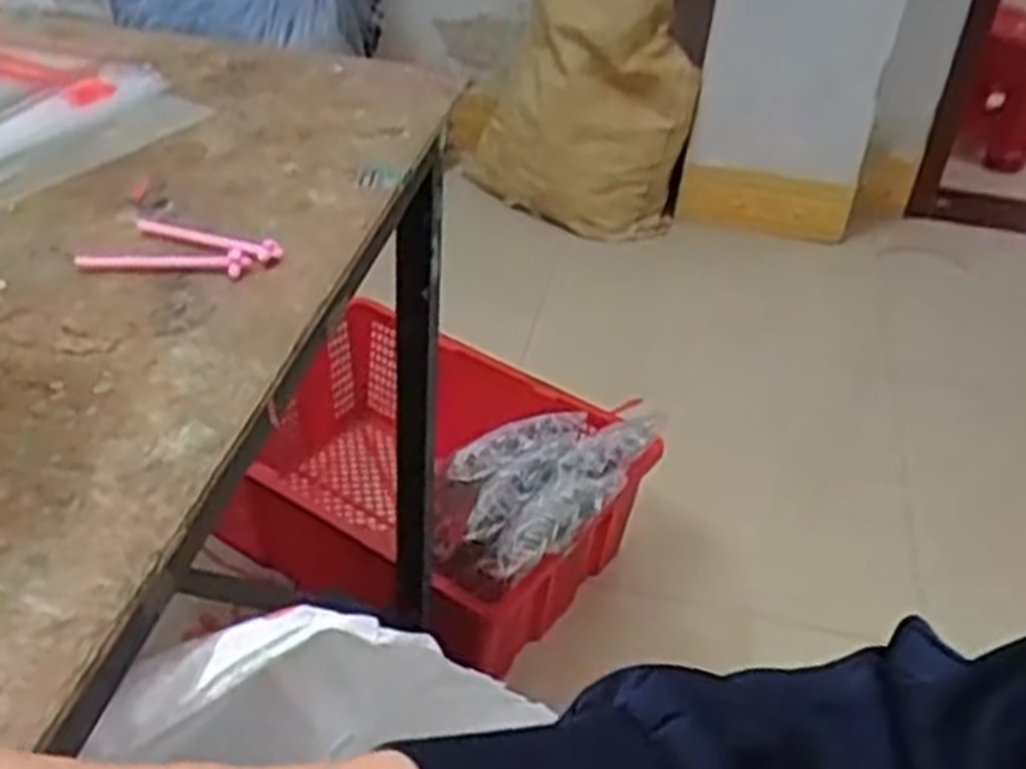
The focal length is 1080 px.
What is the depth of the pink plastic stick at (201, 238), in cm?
58.8
